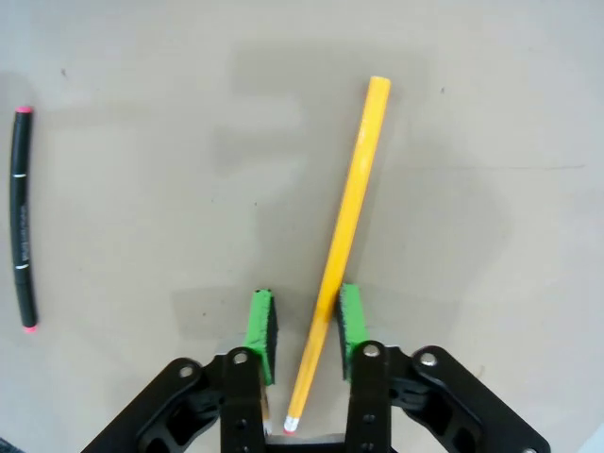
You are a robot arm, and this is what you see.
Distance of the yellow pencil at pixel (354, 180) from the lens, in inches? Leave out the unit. 5.0
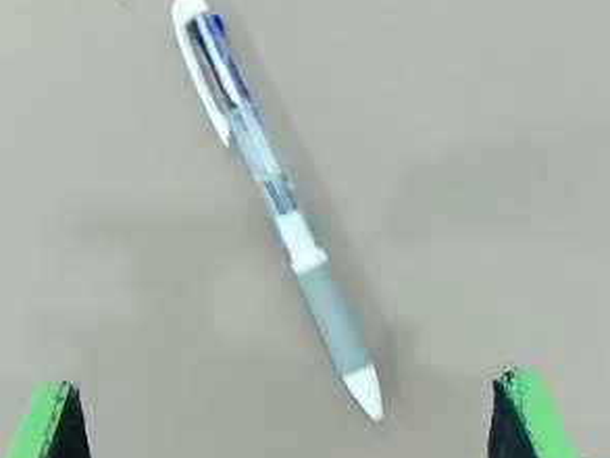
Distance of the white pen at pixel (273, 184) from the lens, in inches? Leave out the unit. 9.0
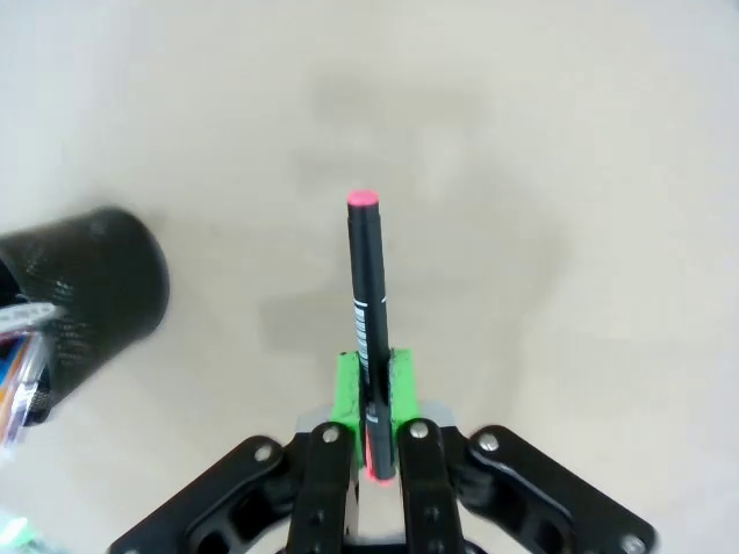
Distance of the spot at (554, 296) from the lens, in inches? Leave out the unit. 7.8
